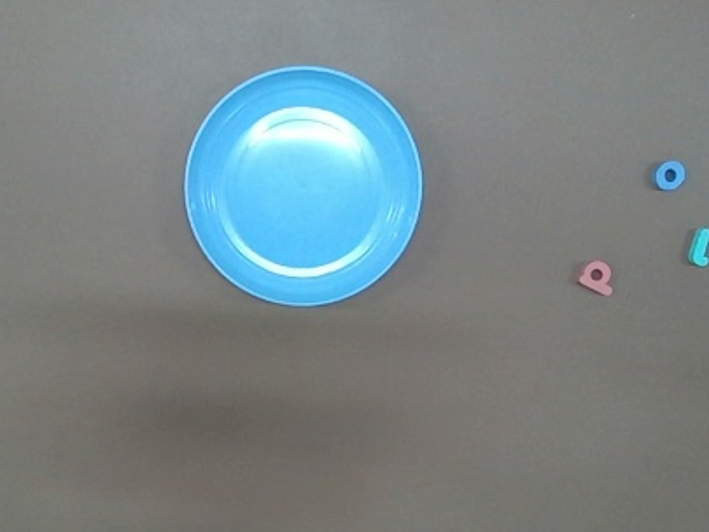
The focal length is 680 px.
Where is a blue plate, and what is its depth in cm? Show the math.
Position in the image: (303, 179)
Opposite edges: (303, 67), (303, 305)
Apparent span = 305 - 67 = 238 px
True span: about 19.7 cm
Depth = focal length * true span / apparent span = 680 * 19.7 / 238 = 56.3 cm
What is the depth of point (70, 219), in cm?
59.2
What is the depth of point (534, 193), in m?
0.591
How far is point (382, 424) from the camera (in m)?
0.633
